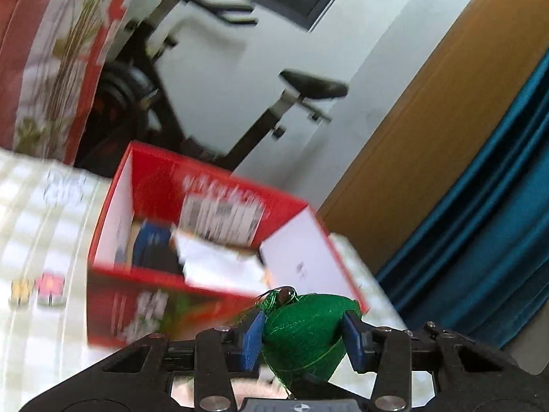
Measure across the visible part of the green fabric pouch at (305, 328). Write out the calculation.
True size ≈ 4.6 cm
Edge pixels: (297, 381), (312, 293)
Size in pixels = √((312 - 297)² + (381 - 293)²) = 89 px
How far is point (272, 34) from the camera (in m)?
1.04
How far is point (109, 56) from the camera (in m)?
0.74
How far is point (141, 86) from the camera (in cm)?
82.5
